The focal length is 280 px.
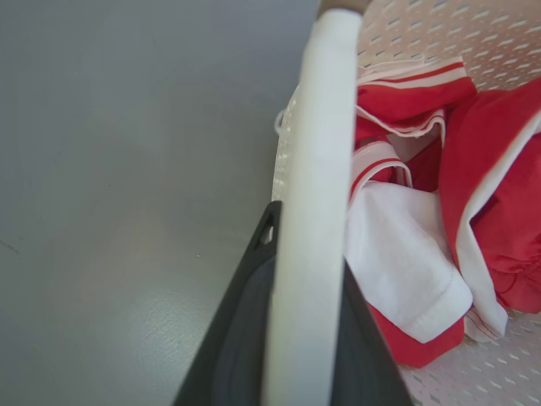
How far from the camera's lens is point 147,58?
0.223m

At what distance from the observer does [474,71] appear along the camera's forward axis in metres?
0.178

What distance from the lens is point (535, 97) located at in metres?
0.121

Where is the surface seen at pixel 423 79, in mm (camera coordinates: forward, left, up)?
(165, -97, 78)

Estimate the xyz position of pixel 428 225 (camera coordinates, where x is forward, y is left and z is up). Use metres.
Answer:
(0.141, -0.084, -0.012)

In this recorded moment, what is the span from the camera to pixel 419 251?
133mm

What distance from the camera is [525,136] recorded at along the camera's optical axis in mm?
118

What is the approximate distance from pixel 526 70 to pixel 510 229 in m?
0.120

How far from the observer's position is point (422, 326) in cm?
14.1

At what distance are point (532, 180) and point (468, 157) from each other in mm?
31

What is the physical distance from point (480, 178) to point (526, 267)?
2.93 inches

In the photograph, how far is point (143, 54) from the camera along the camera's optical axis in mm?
223

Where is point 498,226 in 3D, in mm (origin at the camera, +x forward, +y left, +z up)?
(138, -122, -13)

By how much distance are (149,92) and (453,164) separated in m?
0.228

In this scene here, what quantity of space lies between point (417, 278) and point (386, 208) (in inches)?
1.53

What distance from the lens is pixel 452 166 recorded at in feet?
0.469

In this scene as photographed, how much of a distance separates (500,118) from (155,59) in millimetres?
243

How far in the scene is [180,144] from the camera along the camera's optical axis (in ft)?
0.760
